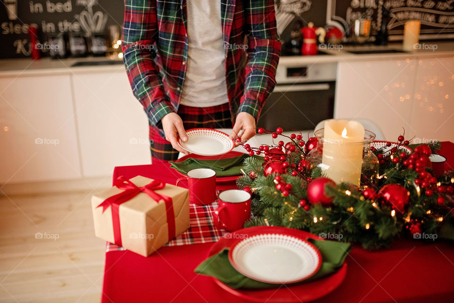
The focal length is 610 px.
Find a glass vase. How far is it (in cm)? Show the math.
Position in the image: (365, 161)
Opposite edges: (313, 148), (378, 167)
Apparent size = sqrt((378 - 313)^2 + (167 - 148)^2) = 68 px
Actual size: about 18.0 cm
Depth = focal length * actual size / apparent size = 610 * 18.0 / 68 = 161.5 cm
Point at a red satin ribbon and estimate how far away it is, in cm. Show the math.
Position in the image: (132, 193)
Opposite edges: (98, 205), (173, 206)
Apparent size = sqrt((173 - 98)^2 + (206 - 205)^2) = 75 px
Actual size: about 18.6 cm
Depth = focal length * actual size / apparent size = 610 * 18.6 / 75 = 151.3 cm
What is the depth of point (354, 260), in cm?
144.6
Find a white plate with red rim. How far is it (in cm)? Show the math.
Position in the image: (275, 258)
Opposite edges: (228, 254), (321, 261)
Apparent size = sqrt((321 - 228)^2 + (261 - 254)^2) = 93 px
Actual size: about 21.6 cm
Depth = focal length * actual size / apparent size = 610 * 21.6 / 93 = 141.7 cm
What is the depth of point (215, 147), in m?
1.97
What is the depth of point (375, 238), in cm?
147.4
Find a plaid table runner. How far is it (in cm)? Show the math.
Position in the image: (194, 230)
Opposite edges: (106, 252), (212, 222)
Apparent size = sqrt((212 - 106)^2 + (252 - 222)^2) = 110 px
Actual size: about 28.9 cm
Depth = focal length * actual size / apparent size = 610 * 28.9 / 110 = 160.3 cm
